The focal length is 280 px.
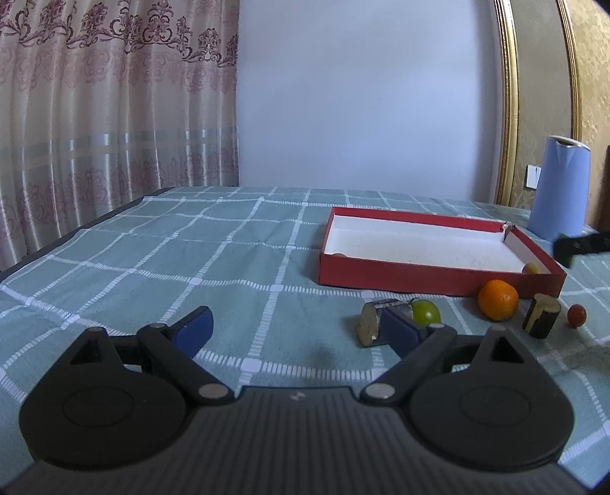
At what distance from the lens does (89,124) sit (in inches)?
26.38

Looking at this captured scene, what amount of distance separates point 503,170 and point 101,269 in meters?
1.224

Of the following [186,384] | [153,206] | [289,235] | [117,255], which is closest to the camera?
[186,384]

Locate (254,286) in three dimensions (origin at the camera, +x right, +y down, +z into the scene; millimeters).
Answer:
(-43, 46, 280)

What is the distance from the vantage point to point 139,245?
36.1 centimetres

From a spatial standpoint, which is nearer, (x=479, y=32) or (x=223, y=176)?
(x=479, y=32)

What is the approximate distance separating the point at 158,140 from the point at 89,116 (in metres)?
0.291

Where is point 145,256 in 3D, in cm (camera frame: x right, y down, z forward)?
(-19.6, 2.1, 33.2)

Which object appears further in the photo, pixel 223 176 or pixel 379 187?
pixel 223 176

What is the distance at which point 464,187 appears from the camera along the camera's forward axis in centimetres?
104.5

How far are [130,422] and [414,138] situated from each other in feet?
4.029

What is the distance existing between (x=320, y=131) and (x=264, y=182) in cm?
37.0

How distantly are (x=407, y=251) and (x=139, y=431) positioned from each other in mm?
372

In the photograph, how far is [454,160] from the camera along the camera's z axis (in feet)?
3.362

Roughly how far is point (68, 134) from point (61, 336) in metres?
0.801

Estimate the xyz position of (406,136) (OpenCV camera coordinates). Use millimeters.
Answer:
(452, -432, 1066)

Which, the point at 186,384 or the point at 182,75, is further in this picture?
the point at 182,75

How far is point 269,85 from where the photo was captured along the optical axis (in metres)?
1.186

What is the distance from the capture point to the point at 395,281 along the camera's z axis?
0.267m

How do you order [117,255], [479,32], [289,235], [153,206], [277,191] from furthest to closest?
[479,32] → [277,191] → [153,206] → [289,235] → [117,255]

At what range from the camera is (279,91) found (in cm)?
118.2

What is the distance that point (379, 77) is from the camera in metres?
1.014

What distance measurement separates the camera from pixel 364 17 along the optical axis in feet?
3.049
